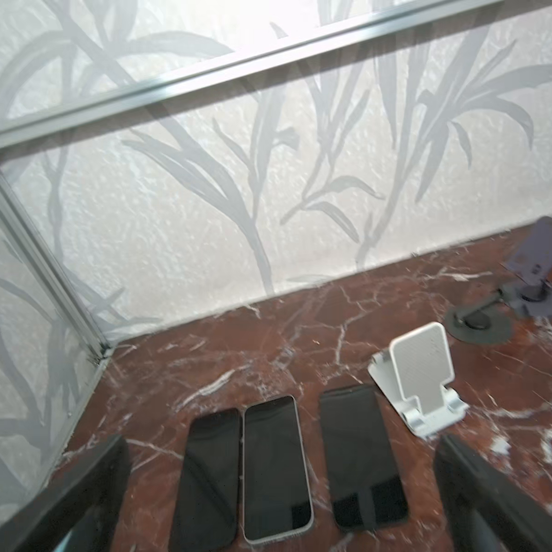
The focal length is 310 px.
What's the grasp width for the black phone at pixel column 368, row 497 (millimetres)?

Something like 71 millimeters.

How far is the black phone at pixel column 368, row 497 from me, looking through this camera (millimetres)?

About 300 millimeters from the camera.

